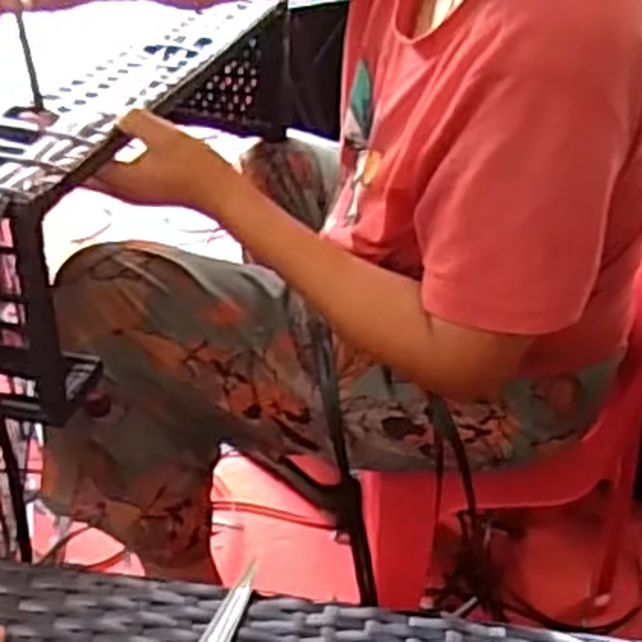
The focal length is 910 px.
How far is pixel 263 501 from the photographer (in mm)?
1291

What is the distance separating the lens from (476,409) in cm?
82.0

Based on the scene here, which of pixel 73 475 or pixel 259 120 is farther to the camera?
pixel 259 120

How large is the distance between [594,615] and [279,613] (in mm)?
725

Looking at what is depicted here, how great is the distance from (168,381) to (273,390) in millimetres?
102

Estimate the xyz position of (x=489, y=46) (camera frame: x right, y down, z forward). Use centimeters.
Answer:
(11.2, -18.2, 61.2)

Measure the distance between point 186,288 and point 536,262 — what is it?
1.161 feet

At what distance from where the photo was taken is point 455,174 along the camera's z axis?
65.3 centimetres

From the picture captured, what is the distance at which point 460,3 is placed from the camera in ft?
2.244

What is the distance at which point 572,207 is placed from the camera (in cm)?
63.5

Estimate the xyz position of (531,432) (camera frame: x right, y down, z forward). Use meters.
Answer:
(0.194, 0.103, 0.830)

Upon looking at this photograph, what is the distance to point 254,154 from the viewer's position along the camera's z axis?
1237 millimetres

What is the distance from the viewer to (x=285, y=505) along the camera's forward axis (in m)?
1.286

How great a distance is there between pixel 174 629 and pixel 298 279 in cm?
29.8

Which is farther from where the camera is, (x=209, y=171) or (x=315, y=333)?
(x=315, y=333)

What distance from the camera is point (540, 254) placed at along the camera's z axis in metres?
0.650

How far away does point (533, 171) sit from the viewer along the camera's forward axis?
61.9cm

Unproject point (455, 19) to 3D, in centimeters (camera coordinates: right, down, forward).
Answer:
(10.0, -22.3, 68.5)

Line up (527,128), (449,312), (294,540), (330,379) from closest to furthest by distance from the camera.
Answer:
(527,128)
(449,312)
(330,379)
(294,540)

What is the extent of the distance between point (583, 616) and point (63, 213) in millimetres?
1376

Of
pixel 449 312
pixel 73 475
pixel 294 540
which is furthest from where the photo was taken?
pixel 294 540

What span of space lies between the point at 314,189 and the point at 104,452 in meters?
0.430

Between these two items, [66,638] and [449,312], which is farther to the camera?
[449,312]
